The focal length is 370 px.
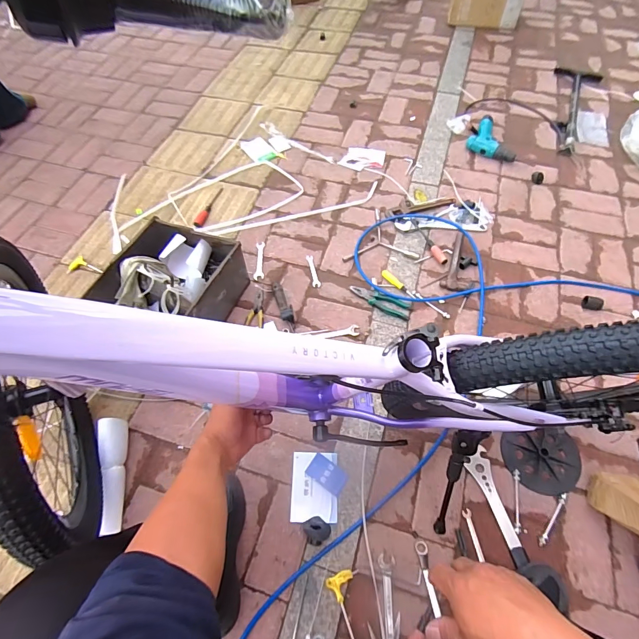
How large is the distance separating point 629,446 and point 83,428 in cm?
125.2

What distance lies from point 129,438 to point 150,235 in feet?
1.777

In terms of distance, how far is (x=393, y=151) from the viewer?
1.404 metres

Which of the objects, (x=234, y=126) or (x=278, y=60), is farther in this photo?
(x=278, y=60)

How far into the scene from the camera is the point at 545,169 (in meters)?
1.309

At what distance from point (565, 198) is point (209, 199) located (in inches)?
48.47

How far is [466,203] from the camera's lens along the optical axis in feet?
4.035

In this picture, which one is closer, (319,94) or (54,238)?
(54,238)

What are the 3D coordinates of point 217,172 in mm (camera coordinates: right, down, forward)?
(-387, -557, 1389)

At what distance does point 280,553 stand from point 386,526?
229 millimetres

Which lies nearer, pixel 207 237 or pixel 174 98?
pixel 207 237

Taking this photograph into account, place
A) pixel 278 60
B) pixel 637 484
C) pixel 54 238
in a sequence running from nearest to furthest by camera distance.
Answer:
pixel 637 484, pixel 54 238, pixel 278 60

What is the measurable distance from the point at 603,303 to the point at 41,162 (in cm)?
200.7

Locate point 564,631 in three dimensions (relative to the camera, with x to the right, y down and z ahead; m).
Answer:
(0.199, 0.254, 0.299)

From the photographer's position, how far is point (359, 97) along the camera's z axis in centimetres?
158.3

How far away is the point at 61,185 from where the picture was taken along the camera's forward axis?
1.375 m

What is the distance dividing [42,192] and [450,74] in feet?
5.809

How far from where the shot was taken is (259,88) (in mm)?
1681

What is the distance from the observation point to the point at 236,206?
1.286m

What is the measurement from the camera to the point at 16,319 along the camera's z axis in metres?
0.281

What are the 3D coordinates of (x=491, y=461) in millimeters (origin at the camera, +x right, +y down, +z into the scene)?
(391, 323, 835)

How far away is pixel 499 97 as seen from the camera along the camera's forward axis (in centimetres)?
157.5

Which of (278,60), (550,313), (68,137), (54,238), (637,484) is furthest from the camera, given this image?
(278,60)
